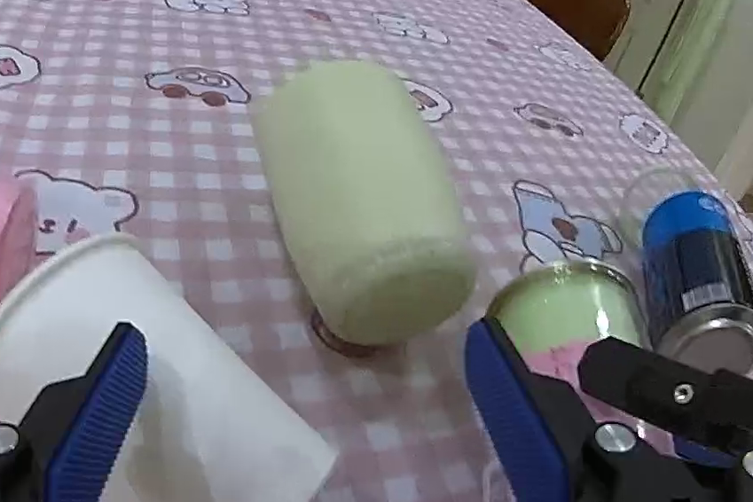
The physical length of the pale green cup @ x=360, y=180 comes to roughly 122 mm.
